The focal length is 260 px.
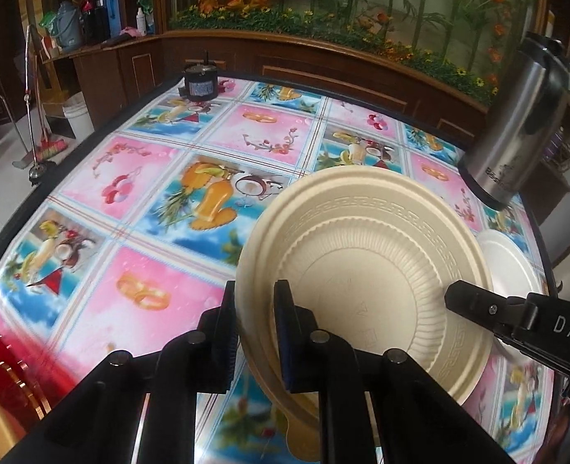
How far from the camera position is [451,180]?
34.3cm

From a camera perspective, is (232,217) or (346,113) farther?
(346,113)

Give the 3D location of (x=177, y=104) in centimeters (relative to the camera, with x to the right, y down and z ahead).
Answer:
(-17.9, -21.6, 36.6)

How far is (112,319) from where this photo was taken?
0.164 meters

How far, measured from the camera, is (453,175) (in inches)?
13.91

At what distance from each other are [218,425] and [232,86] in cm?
50.0

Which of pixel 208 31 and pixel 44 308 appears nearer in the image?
pixel 44 308

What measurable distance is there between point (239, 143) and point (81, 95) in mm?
1791

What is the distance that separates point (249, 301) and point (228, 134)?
0.922ft

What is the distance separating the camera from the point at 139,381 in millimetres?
60

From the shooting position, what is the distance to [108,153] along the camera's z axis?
0.276 m

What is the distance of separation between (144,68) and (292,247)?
4.541ft

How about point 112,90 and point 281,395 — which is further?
point 112,90

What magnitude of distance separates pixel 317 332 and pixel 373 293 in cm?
8.6

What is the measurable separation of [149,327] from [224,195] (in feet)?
0.491

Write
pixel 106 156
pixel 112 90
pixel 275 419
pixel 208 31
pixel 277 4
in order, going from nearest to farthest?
pixel 275 419
pixel 106 156
pixel 277 4
pixel 208 31
pixel 112 90

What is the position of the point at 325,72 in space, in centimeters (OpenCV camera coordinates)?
(19.4, -67.5, 93.2)

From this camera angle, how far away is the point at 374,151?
34.6 cm

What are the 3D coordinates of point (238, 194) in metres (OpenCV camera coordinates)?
(-0.048, -0.039, 0.260)

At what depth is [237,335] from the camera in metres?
0.093

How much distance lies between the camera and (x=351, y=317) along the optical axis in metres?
0.144

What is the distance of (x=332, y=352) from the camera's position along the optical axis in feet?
0.235

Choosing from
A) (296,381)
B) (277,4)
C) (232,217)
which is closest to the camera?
(296,381)
